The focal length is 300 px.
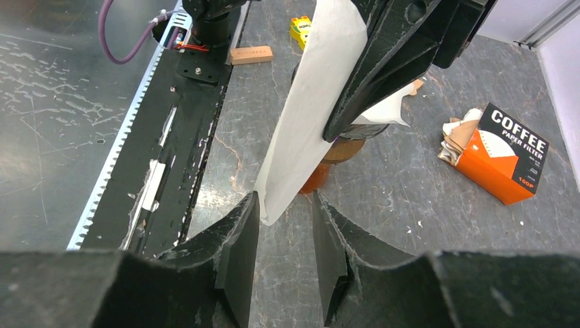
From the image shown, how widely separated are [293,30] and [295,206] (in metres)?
0.35

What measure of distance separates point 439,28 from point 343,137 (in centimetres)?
14.3

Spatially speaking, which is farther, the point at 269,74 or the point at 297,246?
the point at 269,74

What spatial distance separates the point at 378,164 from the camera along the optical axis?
19.89 inches

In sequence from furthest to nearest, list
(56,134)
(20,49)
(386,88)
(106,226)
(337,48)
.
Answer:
1. (20,49)
2. (56,134)
3. (106,226)
4. (386,88)
5. (337,48)

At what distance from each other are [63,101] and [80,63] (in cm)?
7.4

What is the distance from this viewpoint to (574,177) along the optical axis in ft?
1.93

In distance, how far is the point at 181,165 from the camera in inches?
17.13

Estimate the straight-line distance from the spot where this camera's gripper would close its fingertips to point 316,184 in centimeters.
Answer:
30.8

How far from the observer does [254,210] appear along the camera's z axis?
0.405 ft

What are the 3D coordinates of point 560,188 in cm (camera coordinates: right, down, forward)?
(52.6, 4.5, 56.7)

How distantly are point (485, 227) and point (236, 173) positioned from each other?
42.7 centimetres

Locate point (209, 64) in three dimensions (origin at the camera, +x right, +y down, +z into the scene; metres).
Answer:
(-0.135, -0.172, 0.505)

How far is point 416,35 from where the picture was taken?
6.33 inches

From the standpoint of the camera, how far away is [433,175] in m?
0.52

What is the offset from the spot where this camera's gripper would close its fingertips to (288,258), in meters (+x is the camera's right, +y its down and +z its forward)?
(0.002, 0.115, 0.265)

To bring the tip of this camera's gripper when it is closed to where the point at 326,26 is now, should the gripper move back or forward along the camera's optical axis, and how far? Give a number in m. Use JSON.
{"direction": "back", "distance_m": 0.026}

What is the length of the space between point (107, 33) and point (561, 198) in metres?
0.88

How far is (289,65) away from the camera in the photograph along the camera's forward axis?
0.55 m

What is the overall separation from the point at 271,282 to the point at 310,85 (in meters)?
0.33

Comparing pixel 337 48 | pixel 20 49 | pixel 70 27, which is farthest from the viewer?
pixel 70 27

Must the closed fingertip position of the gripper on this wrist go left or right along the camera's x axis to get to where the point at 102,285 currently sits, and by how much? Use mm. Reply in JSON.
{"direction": "left", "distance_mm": 18}

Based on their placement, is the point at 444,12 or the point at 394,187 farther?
the point at 394,187

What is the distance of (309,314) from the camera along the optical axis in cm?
39.1

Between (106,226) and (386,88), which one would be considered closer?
(386,88)

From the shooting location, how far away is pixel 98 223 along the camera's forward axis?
38.0cm

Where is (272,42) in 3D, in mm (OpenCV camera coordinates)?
(-31, -236, 568)
